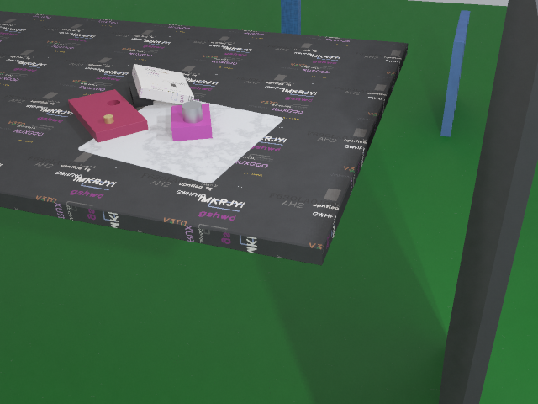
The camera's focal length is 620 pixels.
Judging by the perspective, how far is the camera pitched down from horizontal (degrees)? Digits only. 33
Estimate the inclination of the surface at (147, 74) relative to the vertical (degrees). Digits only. 72
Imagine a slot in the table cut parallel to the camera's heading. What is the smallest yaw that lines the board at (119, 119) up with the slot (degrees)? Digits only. 30
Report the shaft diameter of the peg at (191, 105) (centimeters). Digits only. 3.4
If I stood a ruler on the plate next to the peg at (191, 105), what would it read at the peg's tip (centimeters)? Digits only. 2.6
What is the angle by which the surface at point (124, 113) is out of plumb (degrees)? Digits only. 90
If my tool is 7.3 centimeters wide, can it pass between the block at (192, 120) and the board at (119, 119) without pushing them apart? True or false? False
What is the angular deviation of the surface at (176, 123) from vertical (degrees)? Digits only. 89
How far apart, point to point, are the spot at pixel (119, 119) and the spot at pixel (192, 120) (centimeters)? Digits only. 13.7
